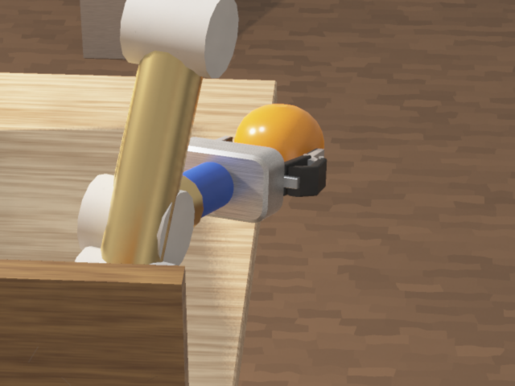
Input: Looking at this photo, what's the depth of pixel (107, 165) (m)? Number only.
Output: 2.07
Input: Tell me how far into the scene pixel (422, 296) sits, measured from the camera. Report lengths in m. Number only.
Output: 3.44
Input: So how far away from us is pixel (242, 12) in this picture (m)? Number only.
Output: 4.41
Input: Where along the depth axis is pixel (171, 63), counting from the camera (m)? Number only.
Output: 1.49
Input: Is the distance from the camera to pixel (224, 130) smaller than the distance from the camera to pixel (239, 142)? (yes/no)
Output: No.
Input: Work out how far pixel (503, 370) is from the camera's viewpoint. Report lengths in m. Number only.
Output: 3.25
